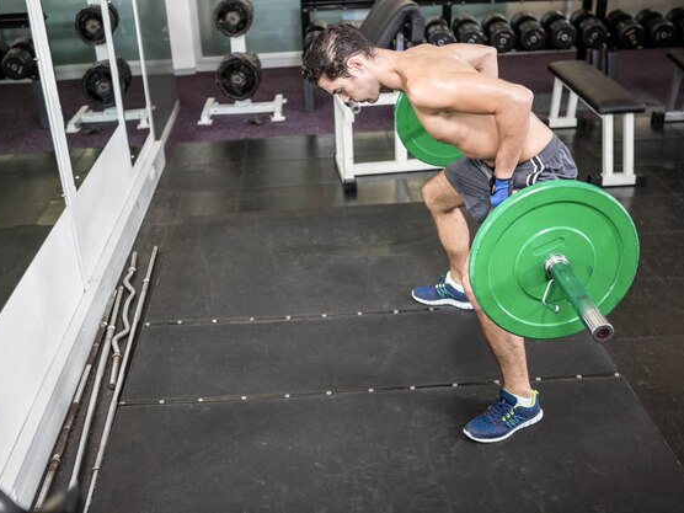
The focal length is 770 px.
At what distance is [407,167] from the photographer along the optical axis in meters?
3.97

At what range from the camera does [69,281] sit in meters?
2.62

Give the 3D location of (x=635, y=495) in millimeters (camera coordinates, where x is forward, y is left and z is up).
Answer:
(1919, -723, -588)

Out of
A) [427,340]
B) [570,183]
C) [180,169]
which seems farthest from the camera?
[180,169]

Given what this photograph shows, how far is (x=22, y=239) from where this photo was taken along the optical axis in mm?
2354

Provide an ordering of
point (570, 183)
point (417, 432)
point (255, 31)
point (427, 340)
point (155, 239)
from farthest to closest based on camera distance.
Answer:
point (255, 31) → point (155, 239) → point (427, 340) → point (417, 432) → point (570, 183)

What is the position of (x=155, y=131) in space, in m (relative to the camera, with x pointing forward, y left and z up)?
(4.27, 1.03, 0.70)

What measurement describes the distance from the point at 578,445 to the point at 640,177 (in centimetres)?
206

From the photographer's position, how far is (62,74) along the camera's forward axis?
2715mm

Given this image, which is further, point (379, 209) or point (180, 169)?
point (180, 169)

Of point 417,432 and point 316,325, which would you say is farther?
point 316,325

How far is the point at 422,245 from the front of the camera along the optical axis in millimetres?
3185

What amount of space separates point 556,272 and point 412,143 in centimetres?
106

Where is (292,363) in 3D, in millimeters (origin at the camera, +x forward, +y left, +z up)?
(2468, 159, -342)

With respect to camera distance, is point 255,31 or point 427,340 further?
point 255,31

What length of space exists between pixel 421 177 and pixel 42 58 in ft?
6.52

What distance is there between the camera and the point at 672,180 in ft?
12.5

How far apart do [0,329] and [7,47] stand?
47.8 inches

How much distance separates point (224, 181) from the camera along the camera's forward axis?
401cm

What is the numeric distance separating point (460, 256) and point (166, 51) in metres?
2.82

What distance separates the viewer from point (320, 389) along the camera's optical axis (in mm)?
2349

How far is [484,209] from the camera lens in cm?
232

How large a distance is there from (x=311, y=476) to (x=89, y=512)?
56 centimetres
